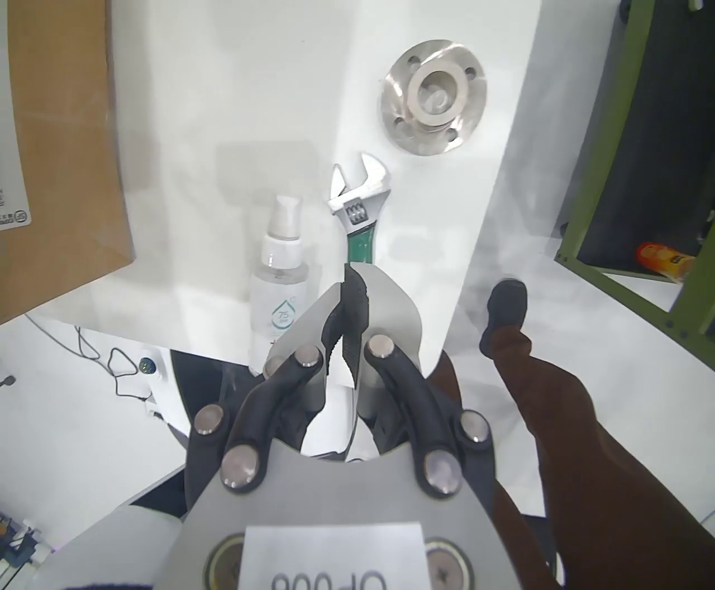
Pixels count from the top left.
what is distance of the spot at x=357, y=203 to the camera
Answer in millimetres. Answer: It's roughly 169 millimetres from the lens.
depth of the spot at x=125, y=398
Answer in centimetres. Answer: 131.7 centimetres or so.
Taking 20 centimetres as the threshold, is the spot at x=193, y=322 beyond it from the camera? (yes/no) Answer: Yes
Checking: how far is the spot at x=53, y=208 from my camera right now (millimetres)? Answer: The camera is 155 millimetres from the spot at x=53, y=208.
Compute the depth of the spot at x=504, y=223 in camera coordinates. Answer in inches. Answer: 28.2 inches from the camera.
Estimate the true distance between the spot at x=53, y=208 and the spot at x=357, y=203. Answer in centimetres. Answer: Roughly 18.9 centimetres.
